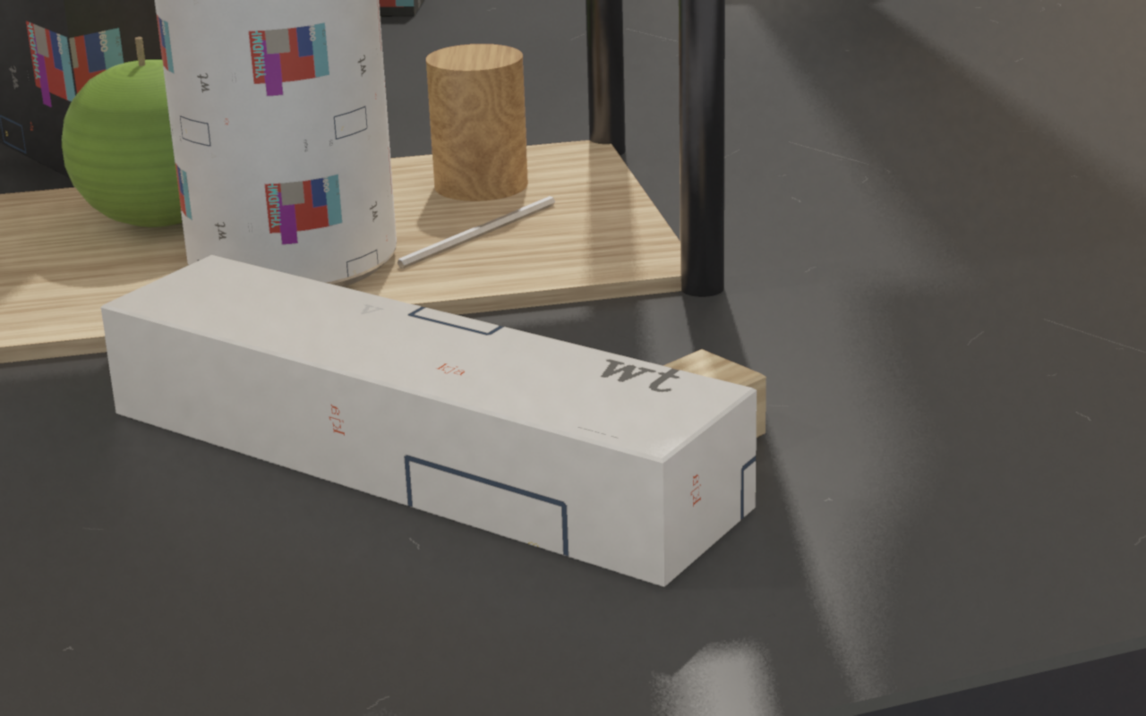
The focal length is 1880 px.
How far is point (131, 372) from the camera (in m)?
0.563
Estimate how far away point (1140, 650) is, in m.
0.447
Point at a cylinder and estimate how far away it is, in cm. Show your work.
Location: (477, 122)
Edge pixels: (473, 45), (482, 200)
Span in the image = sqrt((482 - 473)**2 + (200 - 45)**2) = 155 px
Real span ~ 6.0 cm
Depth = focal length * real span / span in the image = 1880 * 6.0 / 155 = 72.8 cm
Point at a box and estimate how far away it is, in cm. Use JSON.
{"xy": [441, 413], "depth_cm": 49.6}
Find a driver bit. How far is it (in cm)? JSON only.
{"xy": [474, 233], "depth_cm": 68.5}
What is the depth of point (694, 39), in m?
0.608
